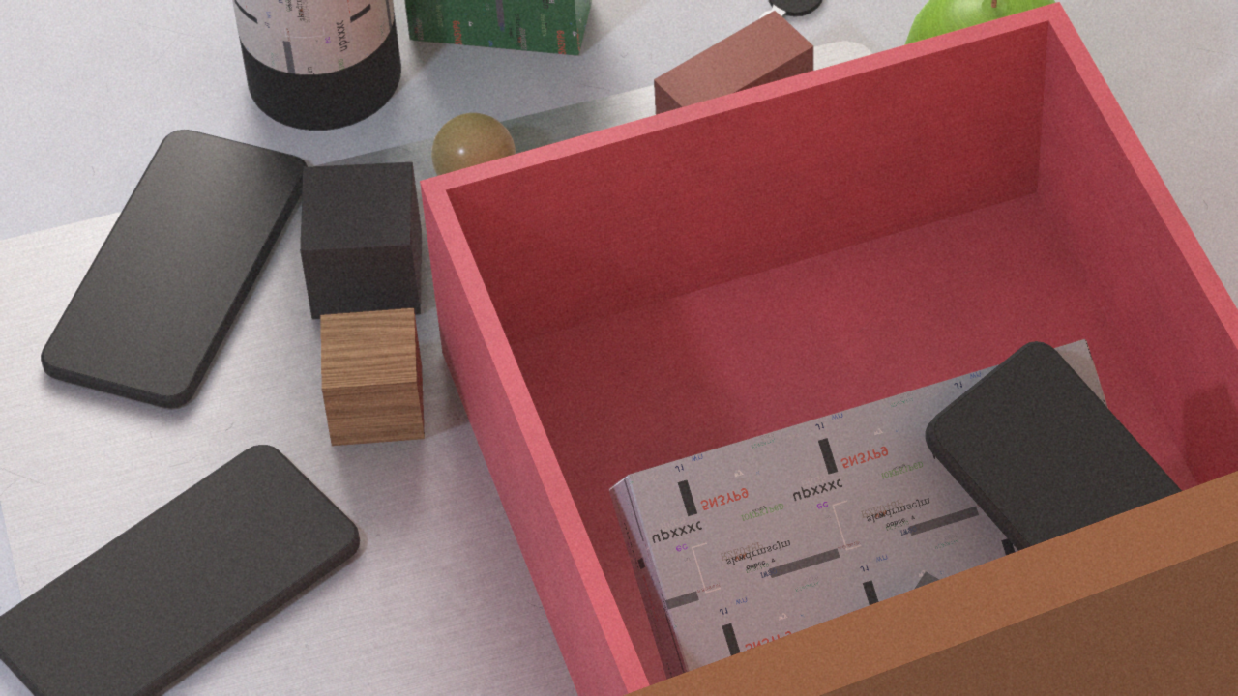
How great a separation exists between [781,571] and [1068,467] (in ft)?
0.40

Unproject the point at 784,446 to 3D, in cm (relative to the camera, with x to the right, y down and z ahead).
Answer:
(6.7, 4.0, 150.7)

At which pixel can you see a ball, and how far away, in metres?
(470, 142), 1.738 metres

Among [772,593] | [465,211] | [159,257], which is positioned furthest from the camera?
[159,257]

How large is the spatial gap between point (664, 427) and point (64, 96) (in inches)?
14.37

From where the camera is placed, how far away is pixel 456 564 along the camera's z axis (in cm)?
163.4

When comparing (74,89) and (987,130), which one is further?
(74,89)

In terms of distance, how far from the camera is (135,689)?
1.59 meters

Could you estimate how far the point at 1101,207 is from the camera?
1661 millimetres

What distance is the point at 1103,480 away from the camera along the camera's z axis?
4.920 ft

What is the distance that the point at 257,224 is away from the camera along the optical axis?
5.747 ft

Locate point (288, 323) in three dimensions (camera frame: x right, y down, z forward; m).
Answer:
(-0.153, -0.011, 1.724)

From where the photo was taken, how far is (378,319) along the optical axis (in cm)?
166.9

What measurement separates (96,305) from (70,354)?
0.03m

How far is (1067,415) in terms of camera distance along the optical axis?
1508 millimetres

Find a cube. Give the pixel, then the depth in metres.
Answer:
(361, 238), 1.688 metres

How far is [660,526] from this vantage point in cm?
149.6

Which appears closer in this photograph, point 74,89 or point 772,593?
point 772,593

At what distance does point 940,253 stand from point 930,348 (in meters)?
0.06
